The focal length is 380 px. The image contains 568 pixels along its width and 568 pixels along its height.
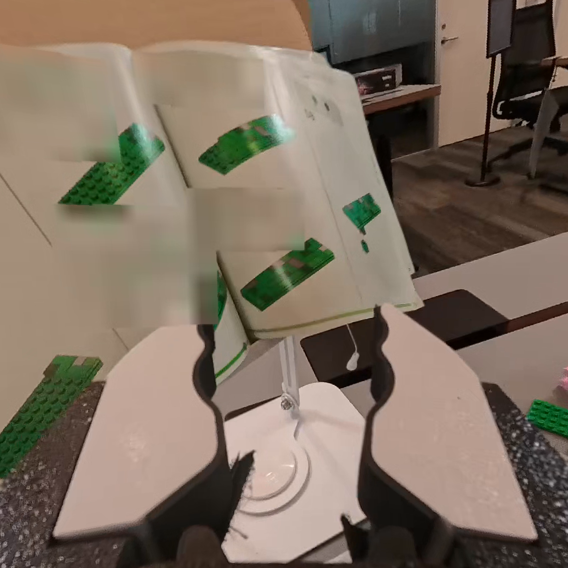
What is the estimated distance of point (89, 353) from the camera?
6.86 inches

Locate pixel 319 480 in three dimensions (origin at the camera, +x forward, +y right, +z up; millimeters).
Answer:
(320, 33, -182)

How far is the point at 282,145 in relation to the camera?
0.244m

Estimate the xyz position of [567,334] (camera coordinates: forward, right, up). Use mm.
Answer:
(424, 330, -63)

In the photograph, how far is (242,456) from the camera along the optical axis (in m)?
0.353

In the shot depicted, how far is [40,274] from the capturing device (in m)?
0.173

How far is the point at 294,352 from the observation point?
1.130ft

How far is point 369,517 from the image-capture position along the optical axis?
0.072 metres

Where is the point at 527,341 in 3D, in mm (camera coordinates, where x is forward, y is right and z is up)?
(426, 285, -72)

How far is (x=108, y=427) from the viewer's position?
7.6cm

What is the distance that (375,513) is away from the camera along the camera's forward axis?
0.224 ft

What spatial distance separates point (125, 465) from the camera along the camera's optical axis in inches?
2.64
